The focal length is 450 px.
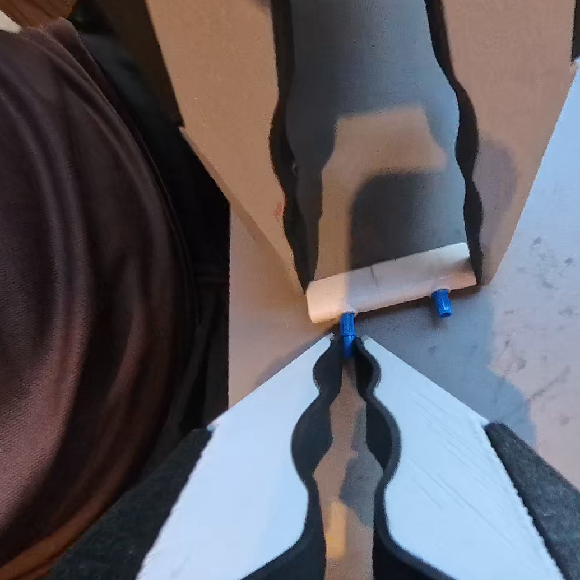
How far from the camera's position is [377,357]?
0.388ft

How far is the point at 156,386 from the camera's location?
0.842 feet

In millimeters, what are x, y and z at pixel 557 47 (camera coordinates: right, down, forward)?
(55, -47, 97)

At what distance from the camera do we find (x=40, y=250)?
218 millimetres

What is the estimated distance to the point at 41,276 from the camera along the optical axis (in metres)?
0.22

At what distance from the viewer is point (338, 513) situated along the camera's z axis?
0.14 metres

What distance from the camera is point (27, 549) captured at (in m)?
0.24

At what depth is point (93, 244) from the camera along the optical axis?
9.29 inches

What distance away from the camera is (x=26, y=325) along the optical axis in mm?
207

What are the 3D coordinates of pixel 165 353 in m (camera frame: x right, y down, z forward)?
(-0.067, 0.039, 0.259)

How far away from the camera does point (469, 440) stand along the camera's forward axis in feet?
0.28

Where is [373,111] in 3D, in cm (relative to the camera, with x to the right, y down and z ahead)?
(3.1, -5.9, 17.3)
